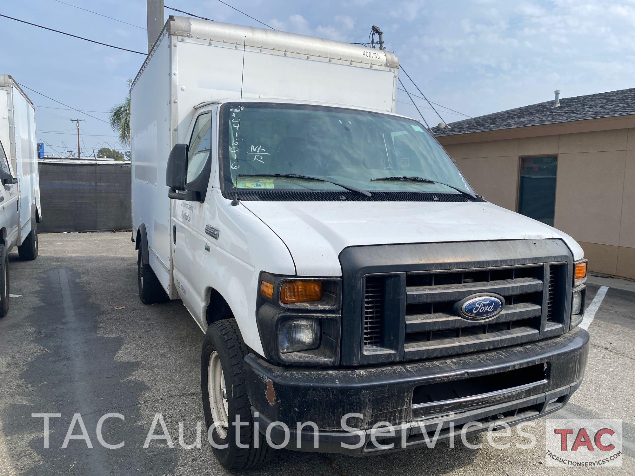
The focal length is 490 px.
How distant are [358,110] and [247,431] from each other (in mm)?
2625

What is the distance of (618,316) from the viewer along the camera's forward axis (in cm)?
675

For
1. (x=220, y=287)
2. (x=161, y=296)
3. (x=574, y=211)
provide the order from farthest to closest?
1. (x=574, y=211)
2. (x=161, y=296)
3. (x=220, y=287)

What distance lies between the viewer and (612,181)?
9680mm

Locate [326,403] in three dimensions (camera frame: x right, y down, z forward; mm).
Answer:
(42, 740, 2186)

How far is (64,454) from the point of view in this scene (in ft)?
10.1

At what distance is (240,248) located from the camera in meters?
2.67

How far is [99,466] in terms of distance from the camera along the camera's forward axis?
2982mm

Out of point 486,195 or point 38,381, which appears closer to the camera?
point 38,381

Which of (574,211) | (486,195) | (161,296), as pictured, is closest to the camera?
(161,296)

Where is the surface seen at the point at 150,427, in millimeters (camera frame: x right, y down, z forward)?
(-1173, 1337, 3438)

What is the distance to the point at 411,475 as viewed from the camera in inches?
116

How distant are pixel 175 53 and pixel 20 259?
24.9ft

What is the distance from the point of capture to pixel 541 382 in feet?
8.60

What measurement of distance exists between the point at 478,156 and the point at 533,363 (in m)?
10.7

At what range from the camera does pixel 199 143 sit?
389 cm

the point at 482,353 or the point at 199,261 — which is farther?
the point at 199,261

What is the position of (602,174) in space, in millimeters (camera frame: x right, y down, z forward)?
(5756, -1291, 9844)

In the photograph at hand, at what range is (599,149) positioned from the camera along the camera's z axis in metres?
9.86

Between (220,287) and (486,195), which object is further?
(486,195)

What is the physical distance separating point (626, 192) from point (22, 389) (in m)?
10.3

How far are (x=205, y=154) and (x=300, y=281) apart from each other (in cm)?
174

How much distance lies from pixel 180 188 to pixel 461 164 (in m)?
10.8
